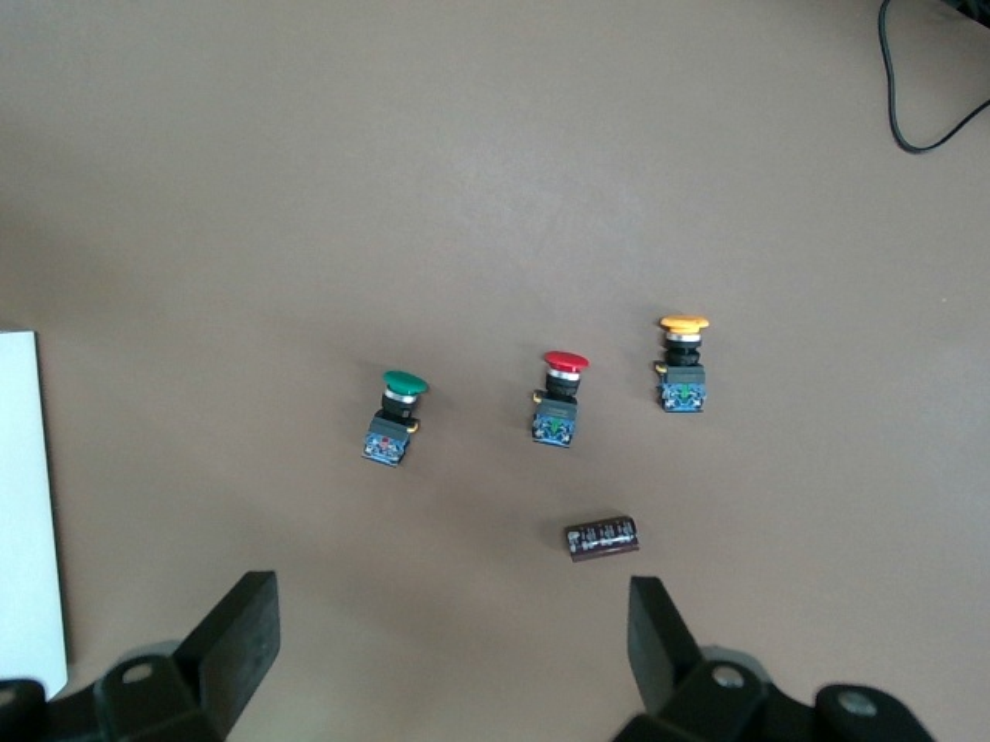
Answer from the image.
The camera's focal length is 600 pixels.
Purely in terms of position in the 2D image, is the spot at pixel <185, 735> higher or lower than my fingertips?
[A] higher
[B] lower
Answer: [B]
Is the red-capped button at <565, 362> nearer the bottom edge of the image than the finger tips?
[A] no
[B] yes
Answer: [A]
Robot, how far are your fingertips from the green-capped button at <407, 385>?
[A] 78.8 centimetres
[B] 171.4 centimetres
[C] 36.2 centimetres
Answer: [C]
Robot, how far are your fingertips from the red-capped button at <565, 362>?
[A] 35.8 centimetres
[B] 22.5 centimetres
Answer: [A]
